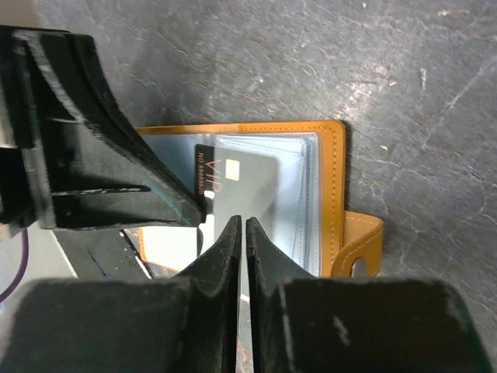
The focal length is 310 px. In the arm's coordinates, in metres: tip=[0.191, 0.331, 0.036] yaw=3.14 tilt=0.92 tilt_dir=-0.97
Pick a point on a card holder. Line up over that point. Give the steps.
Card holder: at (340, 231)
Spot straight below the gripper: (261, 216)
Gap right in the image ≈ 0.042 m
Gap up in the image ≈ -0.002 m
Image right, in the arm's axes = (cos(yaw), sin(yaw)) = (cos(3.14), sin(3.14)) = (-1.000, 0.002)
Image up, in the arm's axes = (-sin(yaw), cos(yaw)) = (-0.002, -1.000)
Move = gap right * image right + gap up * image up = 0.042 * (-1.000, 0.002) + (-0.002) * (-0.002, -1.000) = (-0.042, 0.002) m
New position = tip + move = (0.191, 0.331) + (-0.042, 0.002) = (0.149, 0.333) m
Length of the move = sqrt((-0.042)^2 + 0.002^2) = 0.042 m
Lined up already (within 0.02 m)? 0.042 >= 0.02, so no
